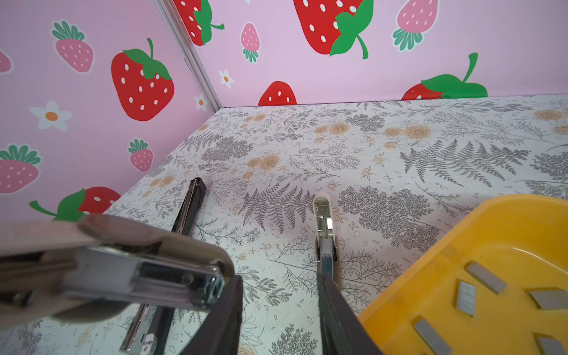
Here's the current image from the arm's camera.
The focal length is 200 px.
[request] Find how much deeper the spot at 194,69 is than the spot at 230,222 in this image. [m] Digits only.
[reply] 0.362
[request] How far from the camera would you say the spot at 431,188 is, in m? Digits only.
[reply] 0.286
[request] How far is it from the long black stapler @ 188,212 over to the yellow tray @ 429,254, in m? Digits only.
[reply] 0.355
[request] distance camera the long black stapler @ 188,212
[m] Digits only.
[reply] 0.366
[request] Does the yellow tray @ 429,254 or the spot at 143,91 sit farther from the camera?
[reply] spot at 143,91
